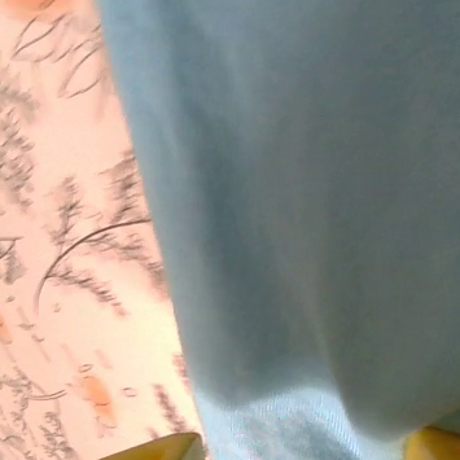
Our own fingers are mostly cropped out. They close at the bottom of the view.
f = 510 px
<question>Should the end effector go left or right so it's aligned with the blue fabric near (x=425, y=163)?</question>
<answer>Right for the blue fabric near (x=425, y=163).</answer>
